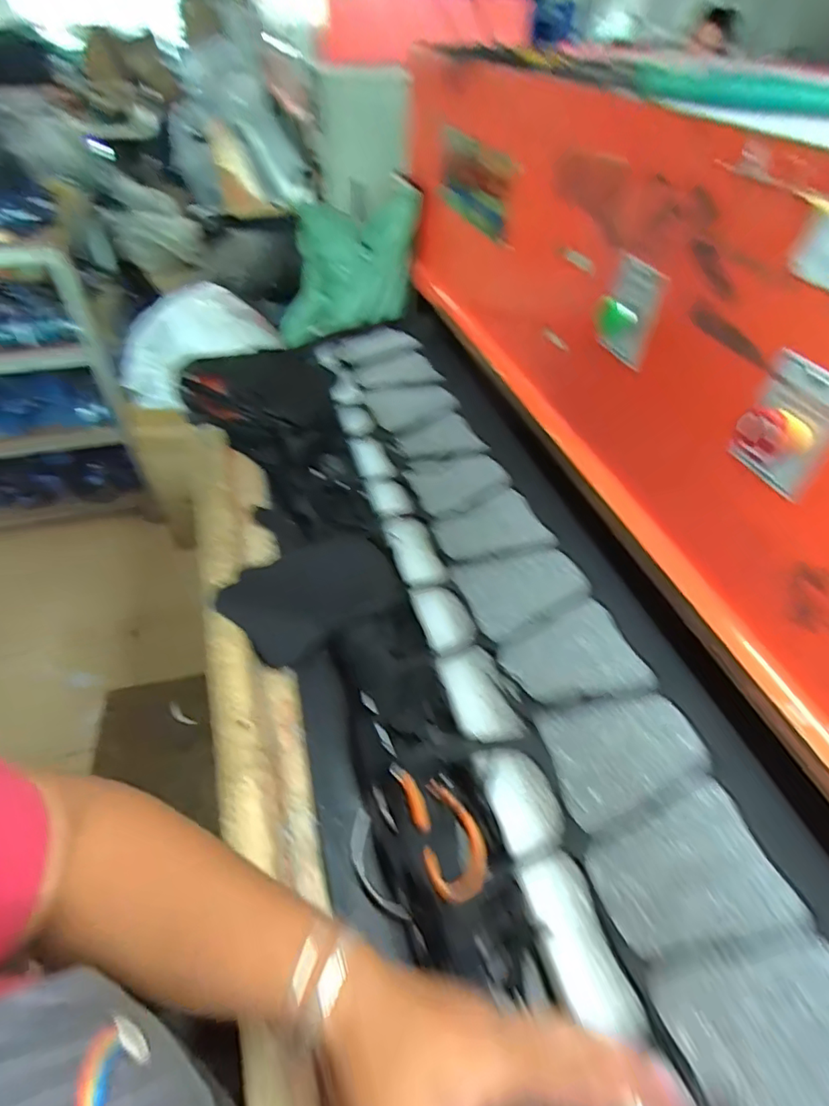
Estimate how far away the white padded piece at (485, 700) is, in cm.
50.7
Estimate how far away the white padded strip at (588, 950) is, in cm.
37.7
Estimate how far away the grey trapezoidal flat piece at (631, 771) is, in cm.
47.6
